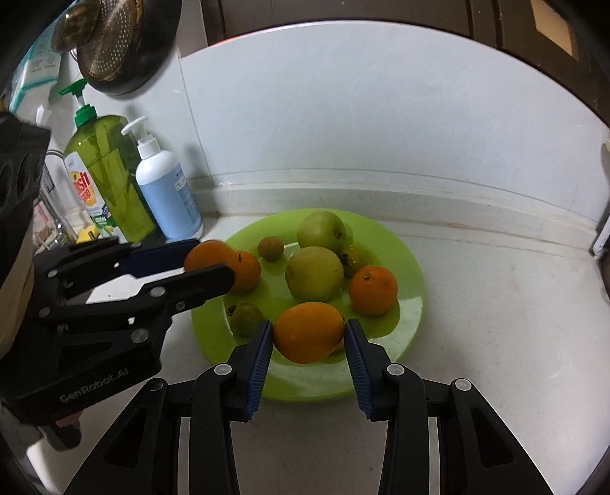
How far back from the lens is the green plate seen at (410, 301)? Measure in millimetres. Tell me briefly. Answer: Maybe 186 millimeters.
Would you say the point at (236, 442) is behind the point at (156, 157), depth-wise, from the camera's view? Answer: No
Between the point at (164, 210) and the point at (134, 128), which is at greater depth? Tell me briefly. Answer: That would be the point at (164, 210).
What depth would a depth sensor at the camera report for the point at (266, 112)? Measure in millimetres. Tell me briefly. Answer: The point at (266, 112) sits about 232 millimeters away.
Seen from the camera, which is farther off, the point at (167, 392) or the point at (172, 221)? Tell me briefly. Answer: The point at (172, 221) sits farther back.
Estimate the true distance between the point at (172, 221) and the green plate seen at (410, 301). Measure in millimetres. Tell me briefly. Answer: Estimated: 285 millimeters.
